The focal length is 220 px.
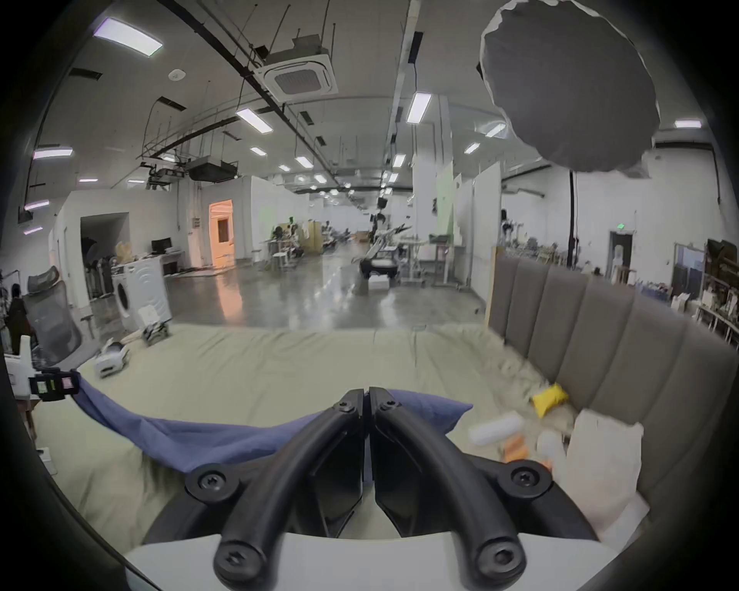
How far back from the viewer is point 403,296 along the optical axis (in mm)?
3094

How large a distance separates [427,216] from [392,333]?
5309mm

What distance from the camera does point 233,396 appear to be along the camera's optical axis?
505mm

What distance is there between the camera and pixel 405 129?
5413 millimetres

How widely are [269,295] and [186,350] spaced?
9.042 feet

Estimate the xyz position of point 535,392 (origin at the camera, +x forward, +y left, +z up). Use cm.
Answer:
(46.0, -46.4, -27.2)

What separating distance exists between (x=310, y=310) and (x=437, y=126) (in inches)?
238.55

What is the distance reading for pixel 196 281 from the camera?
451.2 centimetres

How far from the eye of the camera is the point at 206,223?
5900mm

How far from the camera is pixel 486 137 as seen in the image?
542.6cm

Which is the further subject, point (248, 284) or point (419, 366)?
point (248, 284)

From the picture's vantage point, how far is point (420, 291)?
333.8cm

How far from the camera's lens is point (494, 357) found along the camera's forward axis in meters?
0.67

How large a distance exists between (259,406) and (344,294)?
2.81 meters

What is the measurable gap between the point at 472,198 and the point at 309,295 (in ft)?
9.62

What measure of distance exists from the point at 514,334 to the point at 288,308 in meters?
2.58

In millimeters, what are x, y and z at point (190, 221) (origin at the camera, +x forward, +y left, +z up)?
(5468, 6035, 2524)

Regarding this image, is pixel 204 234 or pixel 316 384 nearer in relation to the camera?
pixel 316 384

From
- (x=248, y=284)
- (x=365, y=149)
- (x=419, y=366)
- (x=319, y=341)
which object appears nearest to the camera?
(x=419, y=366)

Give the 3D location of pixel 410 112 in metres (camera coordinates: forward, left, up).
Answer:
(3.291, -0.815, 3.637)

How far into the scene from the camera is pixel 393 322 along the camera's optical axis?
7.449ft

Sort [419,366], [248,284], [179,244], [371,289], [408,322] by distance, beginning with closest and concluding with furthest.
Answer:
[419,366], [408,322], [371,289], [248,284], [179,244]

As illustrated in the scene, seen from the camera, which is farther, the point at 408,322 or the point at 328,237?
the point at 328,237
